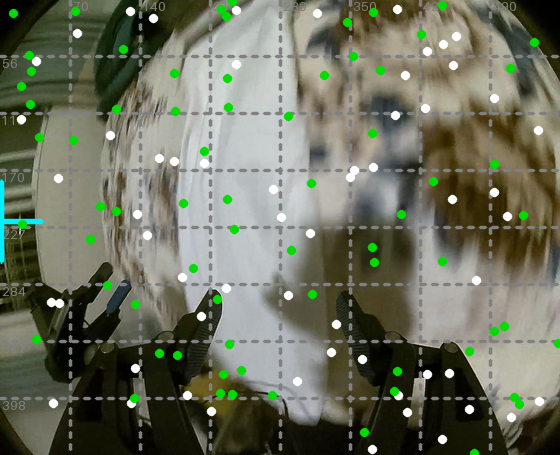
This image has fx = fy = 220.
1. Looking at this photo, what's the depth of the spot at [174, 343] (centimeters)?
7.3
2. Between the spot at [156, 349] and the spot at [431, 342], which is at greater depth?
spot at [431, 342]
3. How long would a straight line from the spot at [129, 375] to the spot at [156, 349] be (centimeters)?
1.9
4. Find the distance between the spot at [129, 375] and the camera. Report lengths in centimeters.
5.8
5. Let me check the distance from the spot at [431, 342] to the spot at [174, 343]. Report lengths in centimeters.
19.2
